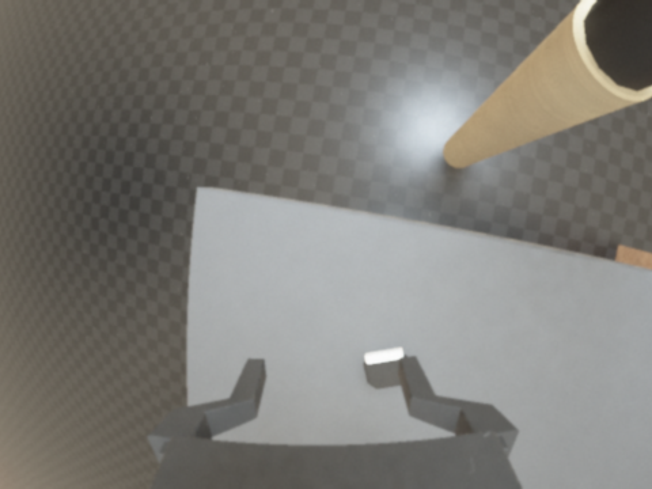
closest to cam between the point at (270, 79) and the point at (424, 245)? the point at (424, 245)
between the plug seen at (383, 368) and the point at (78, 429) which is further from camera the point at (78, 429)
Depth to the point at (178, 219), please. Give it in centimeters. 110.4 centimetres
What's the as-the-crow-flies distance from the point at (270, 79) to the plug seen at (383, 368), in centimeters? 95.8 centimetres
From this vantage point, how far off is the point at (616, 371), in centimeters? 22.8 centimetres
